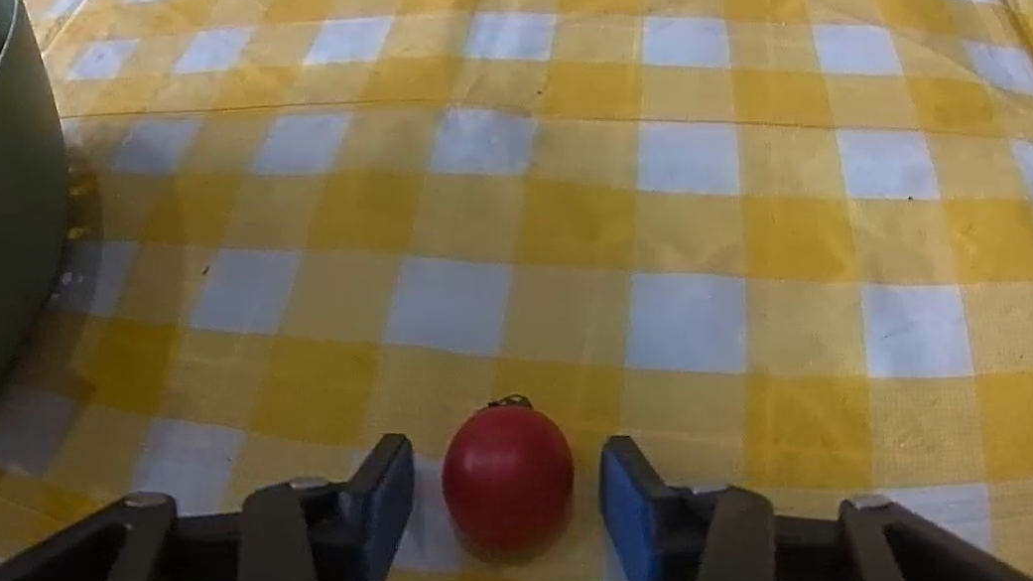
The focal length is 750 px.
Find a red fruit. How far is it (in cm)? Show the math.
Pixel: (509, 461)
Edge pixels: (480, 411), (538, 546)
Span in pixels = √((538 - 480)² + (546 - 411)²) = 147 px
Real span ≈ 3.1 cm
Depth = focal length · real span / span in pixels = 750 · 3.1 / 147 = 15.8 cm
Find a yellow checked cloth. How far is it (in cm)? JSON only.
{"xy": [829, 147], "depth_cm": 21.0}
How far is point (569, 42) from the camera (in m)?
0.251
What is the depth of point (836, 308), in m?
0.181
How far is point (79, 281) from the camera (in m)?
0.219
